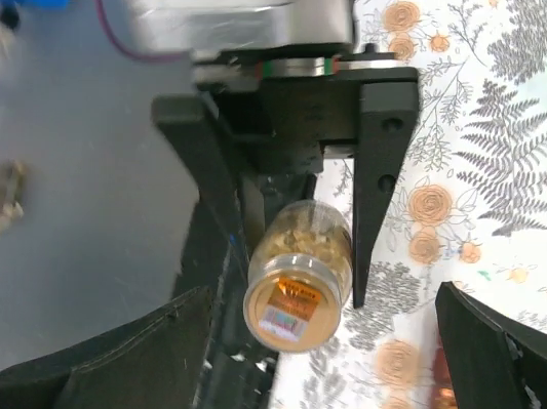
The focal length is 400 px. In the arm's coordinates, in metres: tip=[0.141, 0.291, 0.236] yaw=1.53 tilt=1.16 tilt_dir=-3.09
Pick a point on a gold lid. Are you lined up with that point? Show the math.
Gold lid: at (292, 314)
Where the gripper would land if lowered vertically: (331, 300)
Error right in the image ≈ -0.016 m
Error up in the image ≈ -0.005 m
Image right, in the arm's axes = (cos(yaw), sin(yaw)) = (cos(1.53), sin(1.53)) = (0.041, 0.999)
Image up, in the arm's axes = (-sin(yaw), cos(yaw)) = (-0.999, 0.041)
Move = error right × image right + error up × image up = -0.016 × (0.041, 0.999) + (-0.005) × (-0.999, 0.041) = (0.004, -0.016) m
New position = tip + move = (0.141, 0.291) + (0.004, -0.016) = (0.145, 0.275) m
Distance to move = √(0.004² + (-0.016)²) = 0.016 m
Lined up (within 0.02 m)? 0.016 < 0.02, so yes
